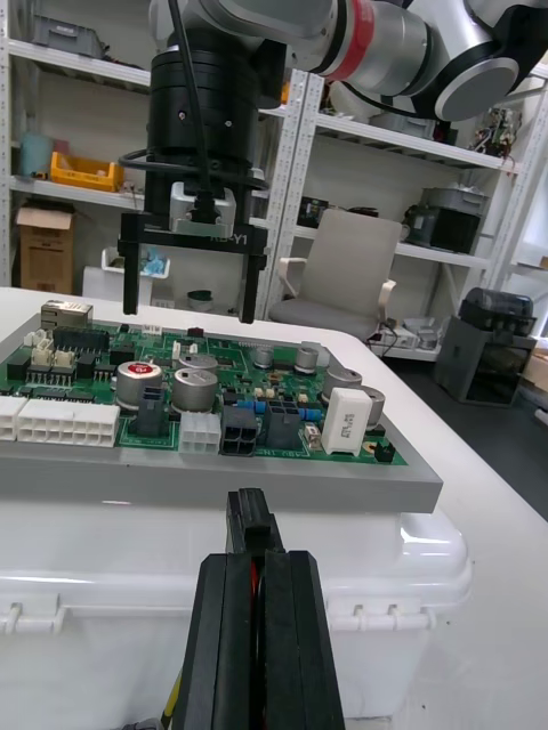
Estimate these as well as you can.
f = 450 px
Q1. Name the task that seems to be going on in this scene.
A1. Robotic work on a circuit board

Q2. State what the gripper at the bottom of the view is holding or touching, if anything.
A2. The gripper doesn't appear to be holding anything.

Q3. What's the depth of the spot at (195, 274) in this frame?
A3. 2.91 m

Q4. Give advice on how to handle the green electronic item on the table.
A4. Hold it by its edges and avoid pressing on the components.

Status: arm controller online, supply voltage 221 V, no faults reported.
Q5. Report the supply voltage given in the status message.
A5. 221 V

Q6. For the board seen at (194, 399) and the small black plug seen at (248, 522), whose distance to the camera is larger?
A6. the board

